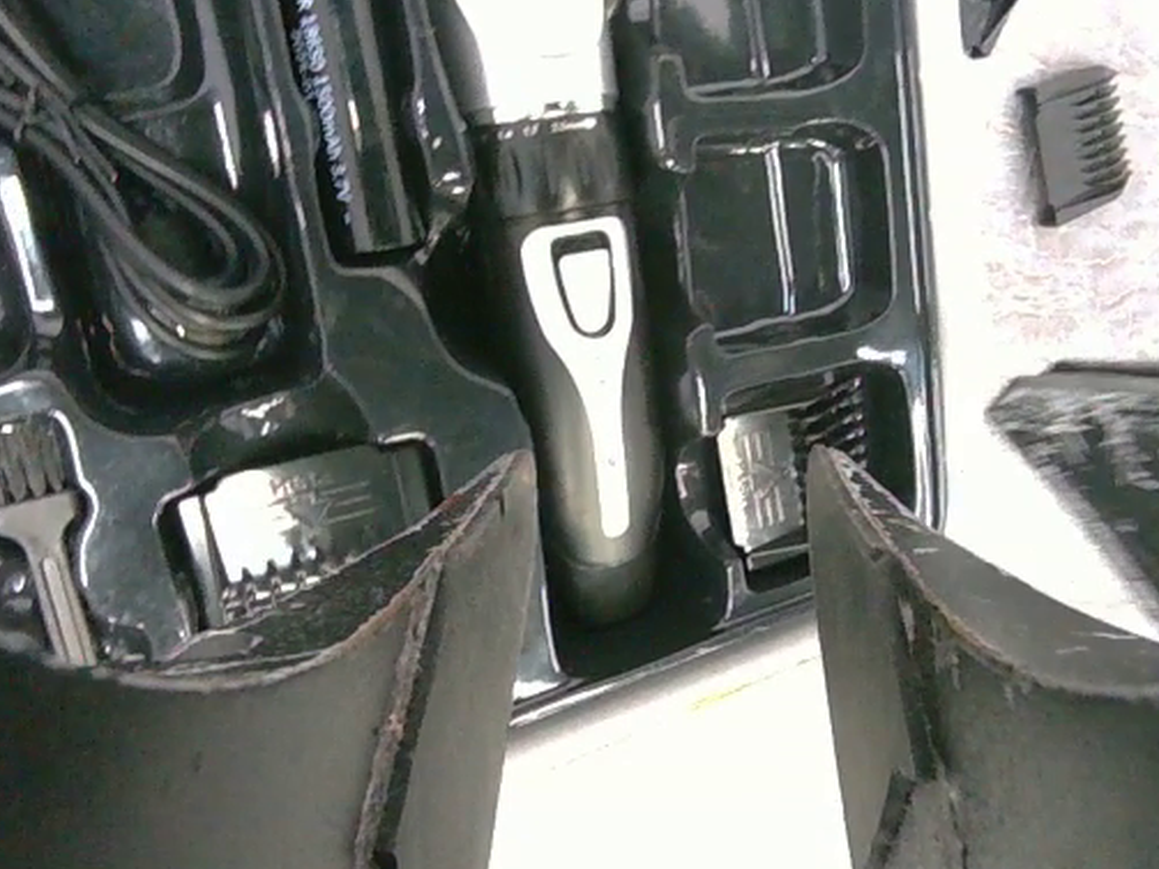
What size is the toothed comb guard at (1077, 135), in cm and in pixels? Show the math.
True size: about 5.1 cm
Edge pixels: (1069, 71), (1087, 213)
Size in the image = sqrt((1087 - 1069)^2 + (213 - 71)^2) = 143 px
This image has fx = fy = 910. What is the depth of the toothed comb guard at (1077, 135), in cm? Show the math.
Depth = focal length * true size / size in the image = 910 * 5.1 / 143 = 32.5 cm
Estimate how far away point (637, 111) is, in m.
0.20
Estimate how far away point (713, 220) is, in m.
0.21
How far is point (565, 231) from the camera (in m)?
0.20
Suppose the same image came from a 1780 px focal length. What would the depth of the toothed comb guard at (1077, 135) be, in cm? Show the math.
Depth = focal length * true size / size in the image = 1780 * 5.1 / 143 = 63.5 cm
